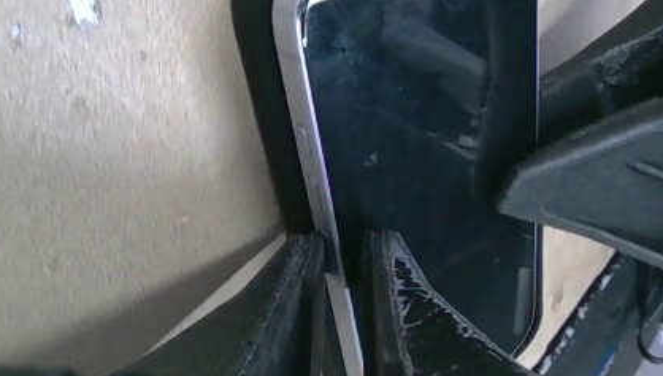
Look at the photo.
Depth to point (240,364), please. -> 8.1 cm
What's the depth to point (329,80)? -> 13.1 cm
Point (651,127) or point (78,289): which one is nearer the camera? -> point (78,289)
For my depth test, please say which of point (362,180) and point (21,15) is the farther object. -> point (362,180)
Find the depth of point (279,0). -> 12.2 cm
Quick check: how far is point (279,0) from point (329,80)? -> 1.8 cm
